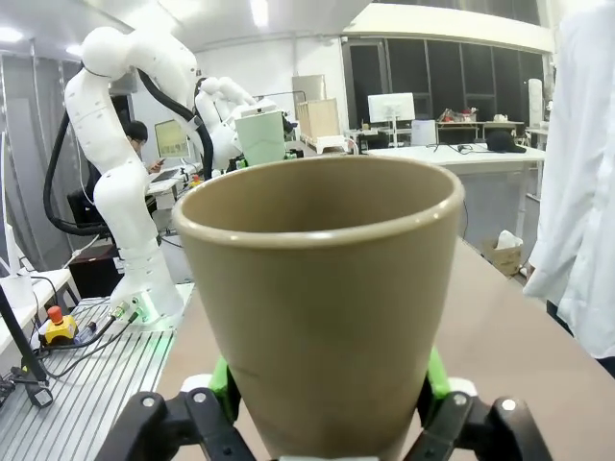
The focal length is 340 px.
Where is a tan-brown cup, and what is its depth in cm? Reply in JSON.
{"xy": [321, 256], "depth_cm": 6.1}
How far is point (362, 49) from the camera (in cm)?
577.8
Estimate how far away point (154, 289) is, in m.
0.804
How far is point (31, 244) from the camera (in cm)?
301.4
